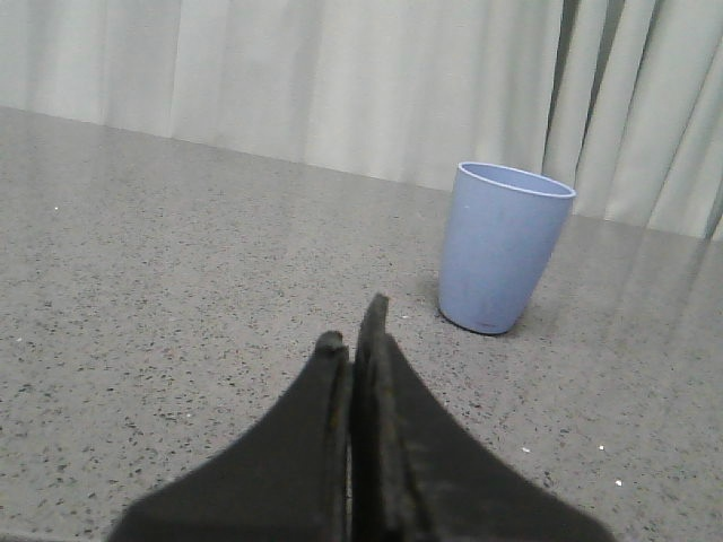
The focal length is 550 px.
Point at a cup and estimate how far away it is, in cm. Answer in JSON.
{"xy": [508, 213], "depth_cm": 33.9}
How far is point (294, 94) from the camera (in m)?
0.745
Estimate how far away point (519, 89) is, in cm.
75.1
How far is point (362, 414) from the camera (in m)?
0.100
